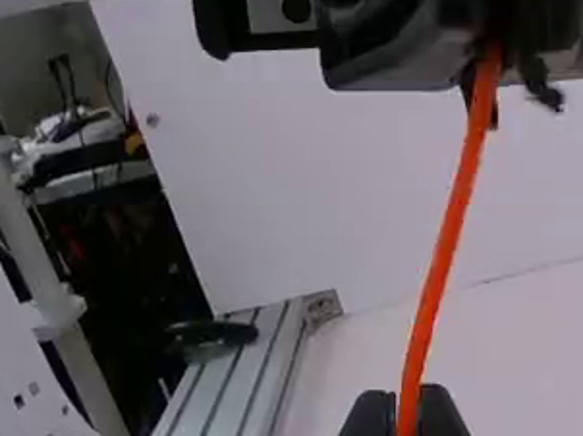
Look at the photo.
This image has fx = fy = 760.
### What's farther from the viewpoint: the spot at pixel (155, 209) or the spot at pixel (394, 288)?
spot at pixel (155, 209)

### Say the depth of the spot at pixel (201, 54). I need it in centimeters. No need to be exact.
86

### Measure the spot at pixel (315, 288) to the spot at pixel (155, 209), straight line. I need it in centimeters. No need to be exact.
115

